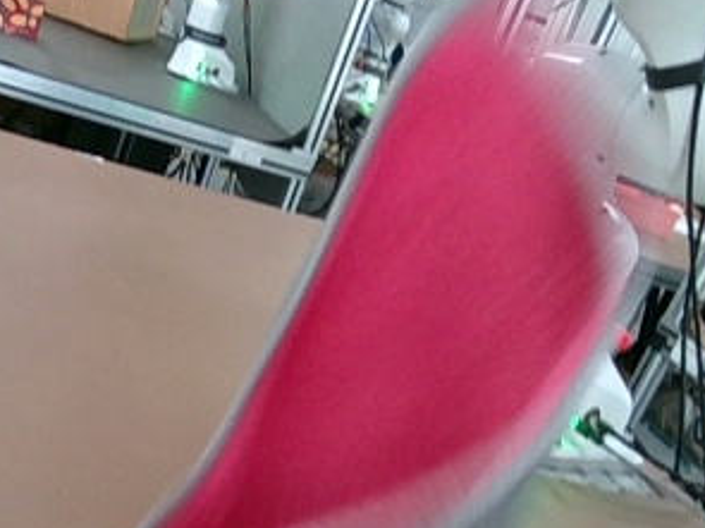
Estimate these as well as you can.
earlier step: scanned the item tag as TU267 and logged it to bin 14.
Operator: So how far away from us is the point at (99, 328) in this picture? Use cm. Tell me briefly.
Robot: Maybe 86.4 cm.
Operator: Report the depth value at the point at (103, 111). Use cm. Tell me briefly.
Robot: About 217.1 cm.
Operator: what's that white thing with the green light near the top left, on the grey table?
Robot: it looks like the base of a white robot arm.
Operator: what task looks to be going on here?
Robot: probably handling a piece of fabric
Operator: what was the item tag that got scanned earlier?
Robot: the item tag was TU267.
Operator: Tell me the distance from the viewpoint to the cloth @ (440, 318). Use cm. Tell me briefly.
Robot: The depth is 18.6 cm.
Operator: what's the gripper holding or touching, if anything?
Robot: it's hard to tell, since no gripper fingers are clearly visible, but a pinkish-red piece with a grey edge is right up close to the camera.
